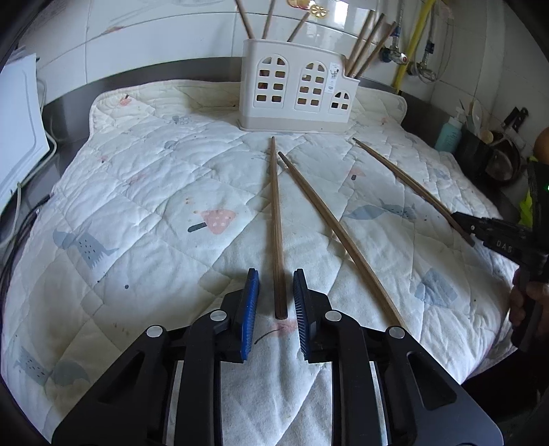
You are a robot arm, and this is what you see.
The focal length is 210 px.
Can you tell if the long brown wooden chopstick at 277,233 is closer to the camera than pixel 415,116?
yes
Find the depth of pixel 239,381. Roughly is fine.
8 cm
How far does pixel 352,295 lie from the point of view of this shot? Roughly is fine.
12 cm
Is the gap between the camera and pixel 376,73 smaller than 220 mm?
no
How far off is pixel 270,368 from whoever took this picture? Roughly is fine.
9 cm
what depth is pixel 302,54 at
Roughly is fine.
22 cm
